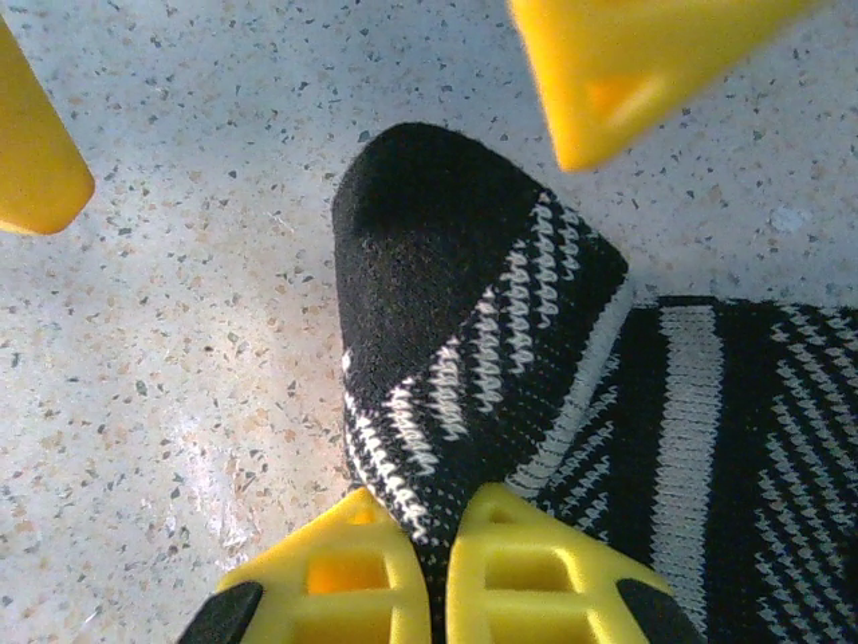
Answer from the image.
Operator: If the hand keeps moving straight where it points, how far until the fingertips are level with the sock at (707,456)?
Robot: 1.8cm or so.
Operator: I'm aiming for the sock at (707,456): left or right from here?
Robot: Hmm, right.
